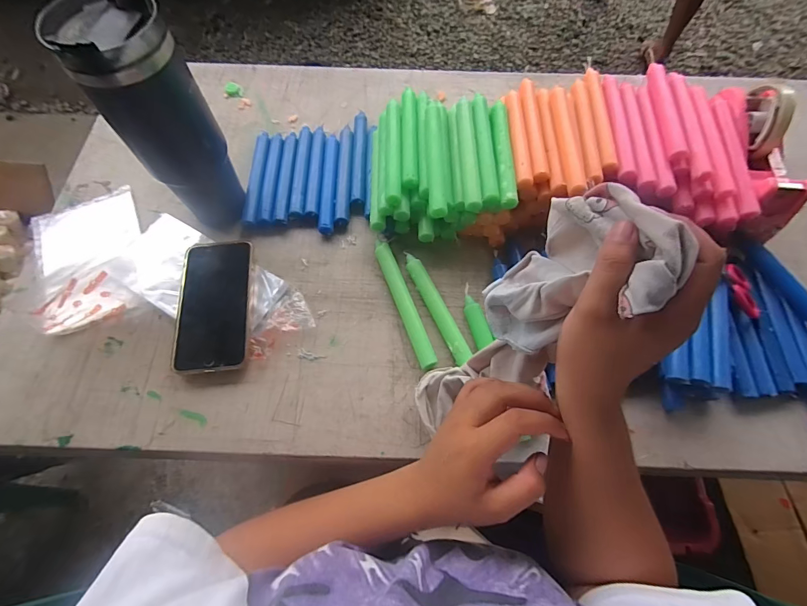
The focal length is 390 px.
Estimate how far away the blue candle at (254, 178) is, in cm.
52.2
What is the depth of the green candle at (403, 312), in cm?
44.7
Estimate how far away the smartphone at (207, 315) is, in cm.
44.0
